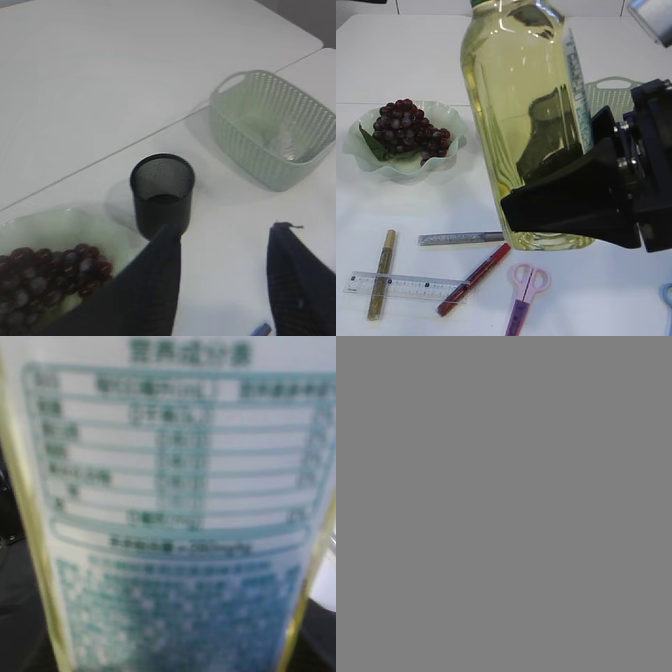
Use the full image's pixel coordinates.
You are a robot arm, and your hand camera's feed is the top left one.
In the pointing direction, the distance still to close between the jaws and the grapes located at (42, 273) is 202mm.
Aligning the TCP with the black pen holder located at (162, 192) requires a shift to the left.
With respect to the gripper tips, the lateral displacement of the grapes located at (42, 273) is 193mm to the left.
Lining my fingers up with the basket located at (274, 178) takes a sideways move of 84mm to the right.
